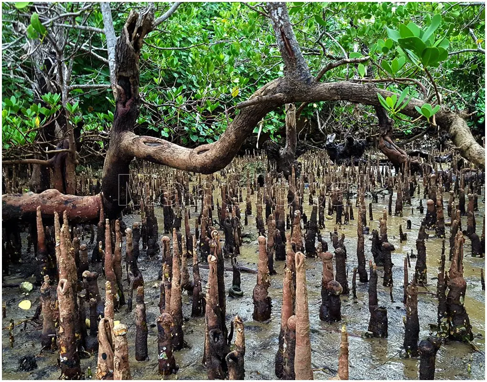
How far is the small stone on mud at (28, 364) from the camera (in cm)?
225.8
